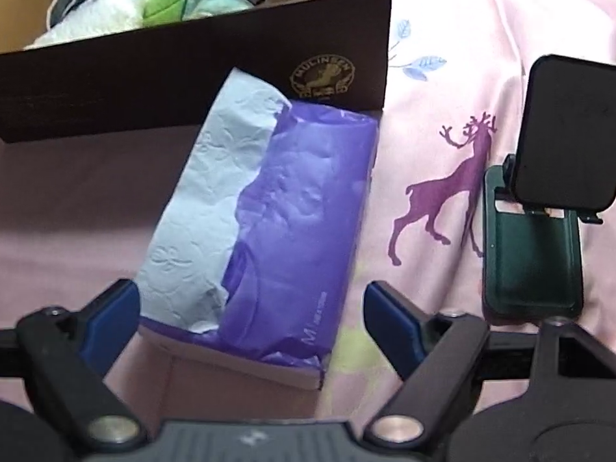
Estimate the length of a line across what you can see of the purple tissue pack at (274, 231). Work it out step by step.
Physical size ≈ 9.5 cm
Opposite edges: (169, 202), (353, 253)
Size in pixels = sqrt((353 - 169)^2 + (253 - 202)^2) = 191 px
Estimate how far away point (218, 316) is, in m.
0.215
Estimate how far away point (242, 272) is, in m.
0.222
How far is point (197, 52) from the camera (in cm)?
28.6
